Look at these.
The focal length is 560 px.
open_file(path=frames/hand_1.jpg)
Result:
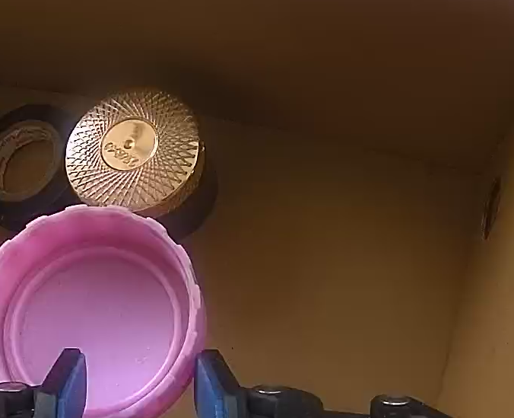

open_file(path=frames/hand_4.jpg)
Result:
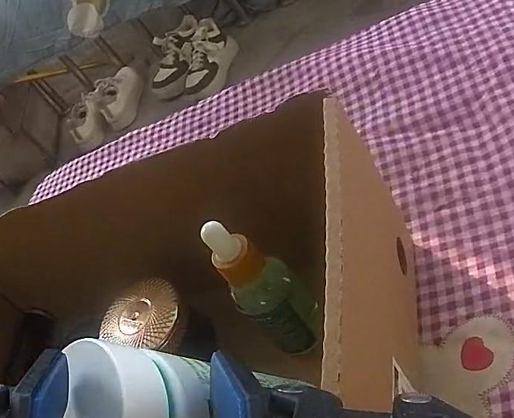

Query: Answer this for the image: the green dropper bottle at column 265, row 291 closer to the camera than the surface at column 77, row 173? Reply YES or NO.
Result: YES
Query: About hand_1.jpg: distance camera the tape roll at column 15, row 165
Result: approximately 261 mm
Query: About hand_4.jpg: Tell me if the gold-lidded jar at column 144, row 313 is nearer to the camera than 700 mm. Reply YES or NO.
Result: YES
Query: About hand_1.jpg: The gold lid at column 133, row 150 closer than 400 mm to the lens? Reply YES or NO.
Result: YES
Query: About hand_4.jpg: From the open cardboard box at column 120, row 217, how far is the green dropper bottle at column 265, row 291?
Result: approximately 95 mm
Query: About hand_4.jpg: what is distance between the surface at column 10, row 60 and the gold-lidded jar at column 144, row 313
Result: approximately 1547 mm
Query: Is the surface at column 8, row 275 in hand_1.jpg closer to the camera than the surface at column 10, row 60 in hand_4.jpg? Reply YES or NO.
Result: YES
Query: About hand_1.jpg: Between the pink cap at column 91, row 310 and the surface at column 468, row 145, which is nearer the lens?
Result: the pink cap at column 91, row 310
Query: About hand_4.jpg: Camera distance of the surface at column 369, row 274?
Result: approximately 198 mm
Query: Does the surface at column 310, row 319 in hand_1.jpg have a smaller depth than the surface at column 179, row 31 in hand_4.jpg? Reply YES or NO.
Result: YES
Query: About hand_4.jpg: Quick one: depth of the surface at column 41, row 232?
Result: approximately 317 mm
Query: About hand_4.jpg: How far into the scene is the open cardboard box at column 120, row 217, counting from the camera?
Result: approximately 298 mm
